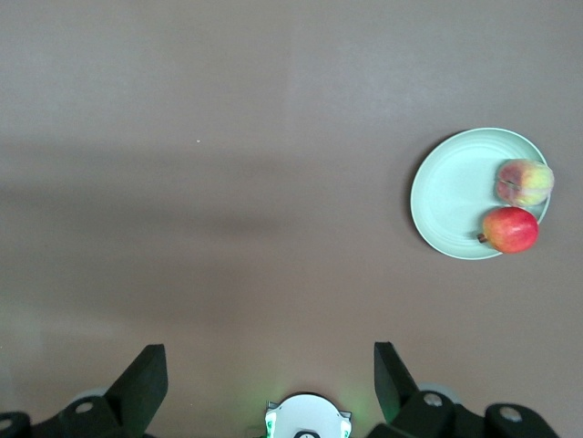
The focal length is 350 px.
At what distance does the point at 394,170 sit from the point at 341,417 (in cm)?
53.7

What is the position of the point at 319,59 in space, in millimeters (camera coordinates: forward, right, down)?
(569, 41, -260)

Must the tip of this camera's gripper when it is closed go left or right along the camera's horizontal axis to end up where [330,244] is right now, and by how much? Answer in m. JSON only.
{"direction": "right", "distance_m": 0.078}

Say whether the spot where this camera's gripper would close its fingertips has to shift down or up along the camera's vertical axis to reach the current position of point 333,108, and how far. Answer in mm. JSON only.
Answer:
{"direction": "up", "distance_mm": 247}

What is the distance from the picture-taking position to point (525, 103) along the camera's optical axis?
559 millimetres

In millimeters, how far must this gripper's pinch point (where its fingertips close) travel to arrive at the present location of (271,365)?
632

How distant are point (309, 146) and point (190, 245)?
297 millimetres

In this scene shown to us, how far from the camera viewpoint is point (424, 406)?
10.0 centimetres

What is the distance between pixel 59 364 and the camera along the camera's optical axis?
799 millimetres

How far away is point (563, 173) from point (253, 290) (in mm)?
585

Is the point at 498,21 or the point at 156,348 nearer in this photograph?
the point at 156,348

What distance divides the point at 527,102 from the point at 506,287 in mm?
326

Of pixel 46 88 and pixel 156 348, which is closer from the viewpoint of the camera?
pixel 156 348

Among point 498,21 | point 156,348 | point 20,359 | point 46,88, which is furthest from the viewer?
point 20,359

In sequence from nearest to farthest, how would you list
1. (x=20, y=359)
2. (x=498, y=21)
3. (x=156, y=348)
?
1. (x=156, y=348)
2. (x=498, y=21)
3. (x=20, y=359)

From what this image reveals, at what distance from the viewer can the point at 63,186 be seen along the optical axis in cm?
67.3

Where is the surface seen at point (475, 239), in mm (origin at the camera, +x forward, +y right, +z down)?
(622, 323, 34)

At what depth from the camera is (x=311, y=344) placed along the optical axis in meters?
0.721

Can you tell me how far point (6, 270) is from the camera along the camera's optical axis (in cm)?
74.0

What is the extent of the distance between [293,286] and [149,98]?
1.417ft

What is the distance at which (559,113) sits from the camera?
55.9cm

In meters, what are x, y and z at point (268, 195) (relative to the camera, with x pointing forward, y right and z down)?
(0.642, -0.046, -0.045)

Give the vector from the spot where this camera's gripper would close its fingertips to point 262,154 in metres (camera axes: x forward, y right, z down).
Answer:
(0.458, -0.044, -0.175)

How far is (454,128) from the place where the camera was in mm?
579

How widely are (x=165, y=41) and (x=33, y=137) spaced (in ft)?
1.033

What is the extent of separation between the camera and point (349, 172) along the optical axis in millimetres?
616
